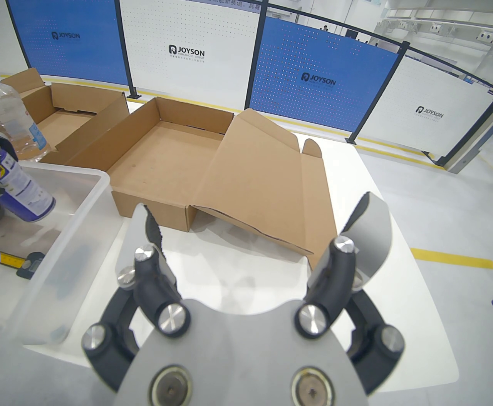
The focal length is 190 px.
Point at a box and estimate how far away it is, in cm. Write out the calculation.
Location: (170, 158)
Edges: (98, 138), (330, 202)
Size in pixels = sqrt((330 - 98)^2 + (202 - 138)^2) = 241 px
True size: about 48.3 cm
Distance from the camera = focal length * true size / size in pixels = 190 * 48.3 / 241 = 38.1 cm
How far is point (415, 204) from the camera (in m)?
1.727
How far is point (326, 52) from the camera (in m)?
1.856
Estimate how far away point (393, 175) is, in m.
2.004
